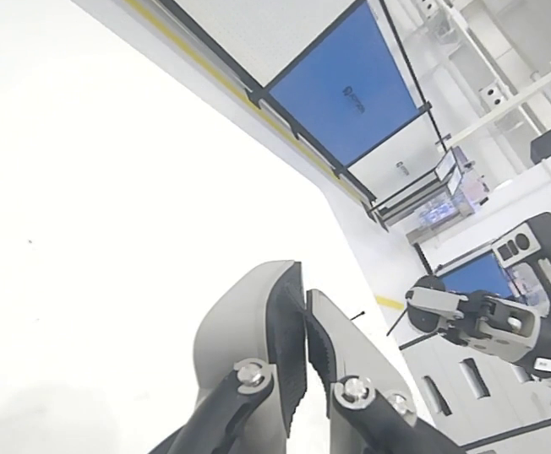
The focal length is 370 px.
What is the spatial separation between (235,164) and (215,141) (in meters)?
0.036

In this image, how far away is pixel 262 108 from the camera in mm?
2304

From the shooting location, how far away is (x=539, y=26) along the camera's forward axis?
168.46 inches

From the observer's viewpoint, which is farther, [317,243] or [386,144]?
[386,144]

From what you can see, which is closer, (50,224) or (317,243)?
(50,224)

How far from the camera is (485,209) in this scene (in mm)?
3034

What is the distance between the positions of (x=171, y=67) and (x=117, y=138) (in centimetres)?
154.5

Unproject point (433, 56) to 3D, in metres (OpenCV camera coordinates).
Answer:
(1.953, -2.011, 4.772)

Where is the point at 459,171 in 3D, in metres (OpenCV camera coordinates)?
(1.470, -0.411, 2.966)

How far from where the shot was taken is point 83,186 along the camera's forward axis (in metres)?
0.282

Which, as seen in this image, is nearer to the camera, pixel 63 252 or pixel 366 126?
pixel 63 252

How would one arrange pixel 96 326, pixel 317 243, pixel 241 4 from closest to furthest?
1. pixel 96 326
2. pixel 317 243
3. pixel 241 4

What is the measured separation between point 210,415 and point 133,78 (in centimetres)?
41.1

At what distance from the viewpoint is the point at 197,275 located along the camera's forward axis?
0.328m

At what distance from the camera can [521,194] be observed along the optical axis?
2867 millimetres

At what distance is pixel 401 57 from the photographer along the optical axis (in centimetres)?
237.2

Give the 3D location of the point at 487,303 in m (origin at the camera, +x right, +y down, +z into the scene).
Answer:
(0.191, 0.070, 0.318)

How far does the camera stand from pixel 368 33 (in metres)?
2.114

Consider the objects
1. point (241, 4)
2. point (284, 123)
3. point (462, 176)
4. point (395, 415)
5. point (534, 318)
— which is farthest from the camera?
point (462, 176)

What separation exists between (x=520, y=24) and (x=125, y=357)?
18.290 feet

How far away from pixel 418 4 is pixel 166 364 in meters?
5.803

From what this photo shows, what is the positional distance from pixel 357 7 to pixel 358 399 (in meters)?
2.264

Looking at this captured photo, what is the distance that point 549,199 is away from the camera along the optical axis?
272.8 centimetres
